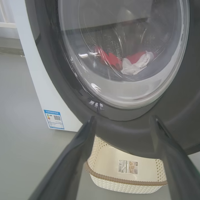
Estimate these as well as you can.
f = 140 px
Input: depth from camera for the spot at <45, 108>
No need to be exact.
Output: Depth: 57 cm.
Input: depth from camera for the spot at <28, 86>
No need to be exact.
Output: Depth: 93 cm.
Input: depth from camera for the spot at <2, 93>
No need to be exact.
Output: Depth: 88 cm.
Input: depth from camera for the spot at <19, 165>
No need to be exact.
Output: Depth: 55 cm.
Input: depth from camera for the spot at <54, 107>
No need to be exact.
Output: Depth: 55 cm.
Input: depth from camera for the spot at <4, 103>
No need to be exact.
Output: Depth: 82 cm.
